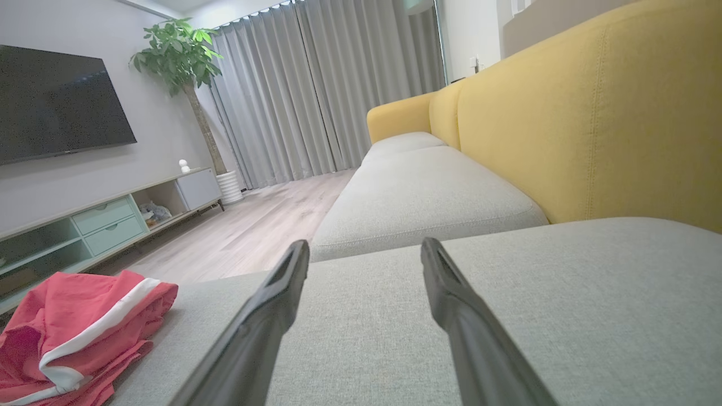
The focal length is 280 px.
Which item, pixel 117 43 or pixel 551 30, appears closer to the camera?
pixel 551 30

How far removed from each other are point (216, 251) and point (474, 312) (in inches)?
79.58

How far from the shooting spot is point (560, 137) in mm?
539

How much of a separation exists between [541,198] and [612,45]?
30.9 centimetres

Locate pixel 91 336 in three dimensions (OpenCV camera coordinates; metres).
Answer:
(-0.287, 0.118, 0.283)

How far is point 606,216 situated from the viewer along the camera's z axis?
510mm

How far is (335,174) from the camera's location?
3524 millimetres

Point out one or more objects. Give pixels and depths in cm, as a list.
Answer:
- garment (74, 332): 28.7 cm
- TV (57, 101): 182.7 cm

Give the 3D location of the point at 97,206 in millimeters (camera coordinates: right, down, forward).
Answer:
(-1765, -129, 1797)

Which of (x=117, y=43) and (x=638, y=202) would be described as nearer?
(x=638, y=202)

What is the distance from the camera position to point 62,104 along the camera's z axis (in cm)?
186.1

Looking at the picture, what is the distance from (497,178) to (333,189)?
2.067m

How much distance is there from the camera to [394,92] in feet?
11.029

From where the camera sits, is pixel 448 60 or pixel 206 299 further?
pixel 448 60

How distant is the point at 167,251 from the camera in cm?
209.3

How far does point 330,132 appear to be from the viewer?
3612 mm

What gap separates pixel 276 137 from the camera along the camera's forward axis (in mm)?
3712

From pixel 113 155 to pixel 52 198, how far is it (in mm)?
608
